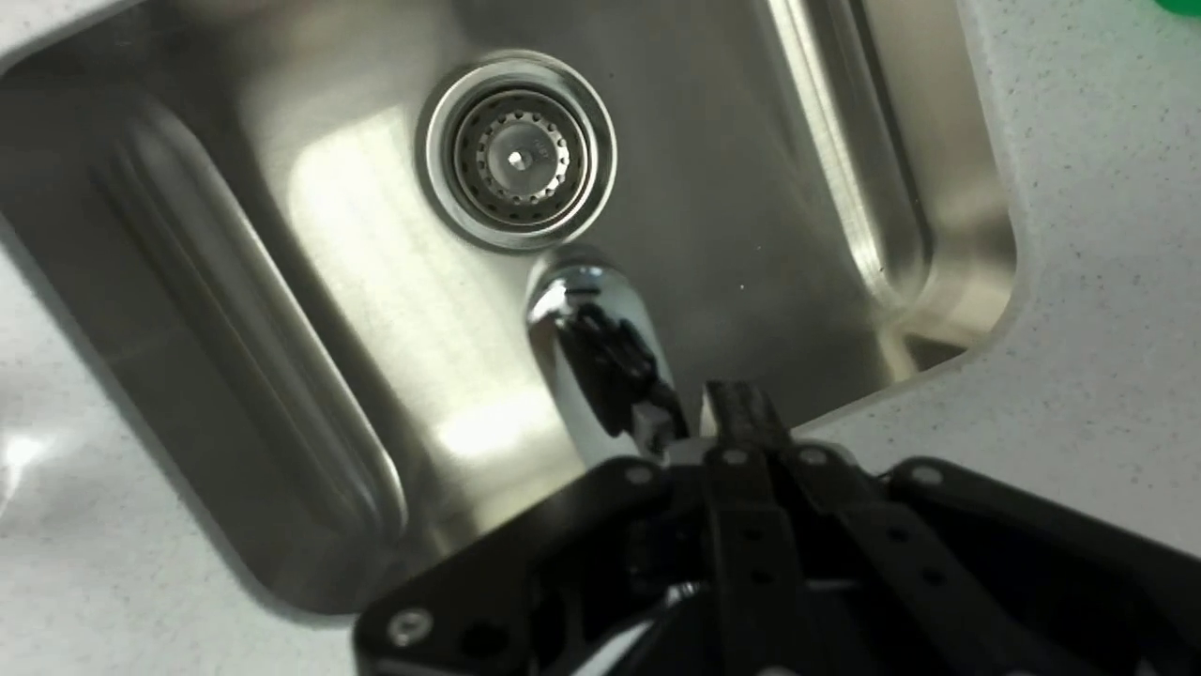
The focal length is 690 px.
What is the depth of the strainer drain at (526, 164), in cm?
41.0
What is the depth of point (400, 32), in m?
0.397
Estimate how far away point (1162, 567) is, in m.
0.096
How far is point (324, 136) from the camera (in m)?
0.405
